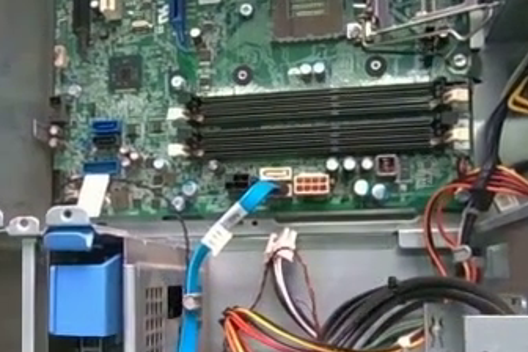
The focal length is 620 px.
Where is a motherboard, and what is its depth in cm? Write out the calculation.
Position in the image: (269, 19)
Edges: (57, 40), (469, 40)
Span in the image = 469 - 57 = 412 px
Real span ≈ 24.4 cm
Depth = focal length × real span / span in the image = 620 × 24.4 / 412 = 36.7 cm
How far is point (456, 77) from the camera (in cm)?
34.0
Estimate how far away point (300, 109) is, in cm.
35.2
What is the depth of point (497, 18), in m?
0.316
